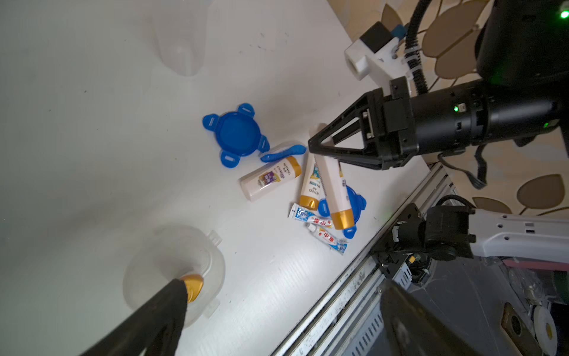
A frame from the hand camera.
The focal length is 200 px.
From one end to the other, the white bottle is roughly 3.6 inches.
In reality, the white bottle is 1.1 inches wide.
